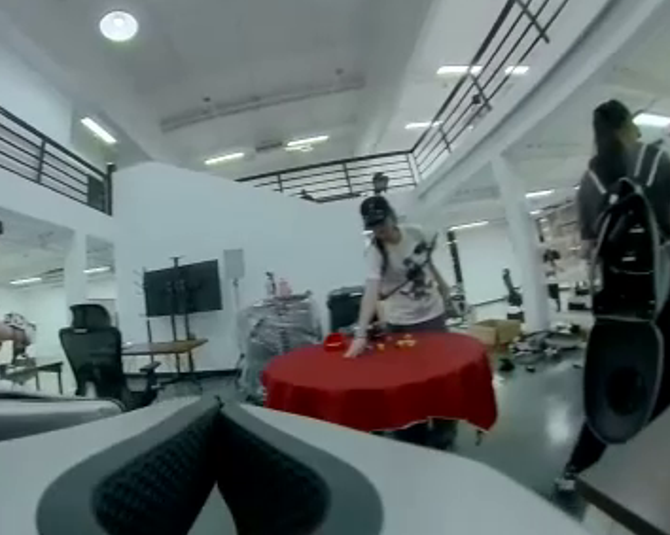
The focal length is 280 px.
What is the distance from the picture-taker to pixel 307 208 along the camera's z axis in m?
4.035

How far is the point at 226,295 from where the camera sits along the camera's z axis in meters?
3.614

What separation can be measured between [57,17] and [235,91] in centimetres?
388.2

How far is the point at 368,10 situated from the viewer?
4.196 m

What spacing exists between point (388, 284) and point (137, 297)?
131.74 inches

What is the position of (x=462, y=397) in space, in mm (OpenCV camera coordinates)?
(453, 430, 970)

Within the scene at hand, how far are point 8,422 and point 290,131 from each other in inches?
321.74

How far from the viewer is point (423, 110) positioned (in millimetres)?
6927

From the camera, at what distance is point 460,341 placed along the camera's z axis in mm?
1342

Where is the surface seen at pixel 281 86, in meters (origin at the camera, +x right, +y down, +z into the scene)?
(-0.941, -4.018, 5.684)

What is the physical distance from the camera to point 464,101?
13.548ft

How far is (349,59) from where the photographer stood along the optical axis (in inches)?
210.13

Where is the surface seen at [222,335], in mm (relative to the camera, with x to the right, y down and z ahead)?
(-1453, 935, 3563)

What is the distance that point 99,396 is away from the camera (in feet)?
4.291

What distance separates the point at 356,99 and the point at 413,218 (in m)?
3.232

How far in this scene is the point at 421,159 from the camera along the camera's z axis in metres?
5.992

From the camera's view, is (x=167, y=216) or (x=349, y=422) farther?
(x=167, y=216)

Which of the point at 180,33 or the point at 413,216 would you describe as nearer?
the point at 180,33

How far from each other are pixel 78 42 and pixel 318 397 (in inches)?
217.80

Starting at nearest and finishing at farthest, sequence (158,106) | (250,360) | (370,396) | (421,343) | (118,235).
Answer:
(370,396) → (421,343) → (250,360) → (118,235) → (158,106)

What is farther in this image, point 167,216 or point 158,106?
point 158,106

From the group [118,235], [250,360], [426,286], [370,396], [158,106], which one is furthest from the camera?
[158,106]

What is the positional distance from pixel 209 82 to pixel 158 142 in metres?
1.931
